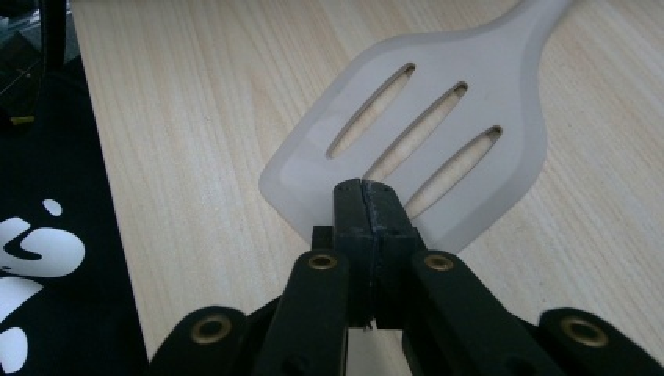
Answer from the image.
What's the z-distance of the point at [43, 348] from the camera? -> 12.7 cm
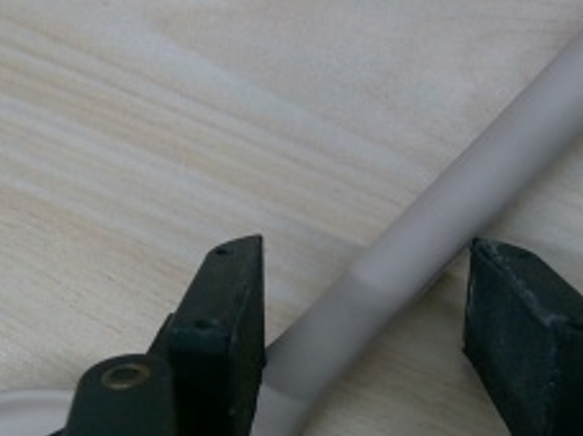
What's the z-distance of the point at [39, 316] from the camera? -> 13.4 cm
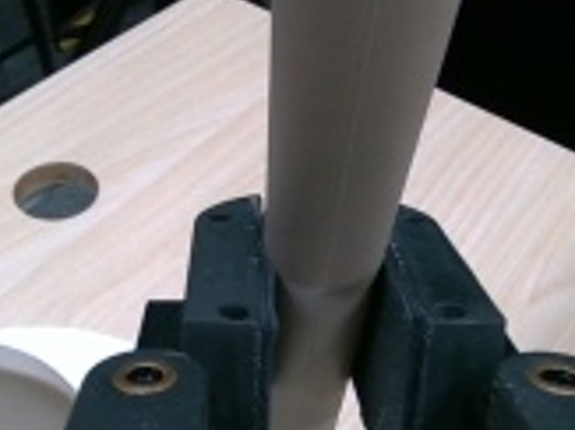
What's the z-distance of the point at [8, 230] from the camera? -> 42.3 cm
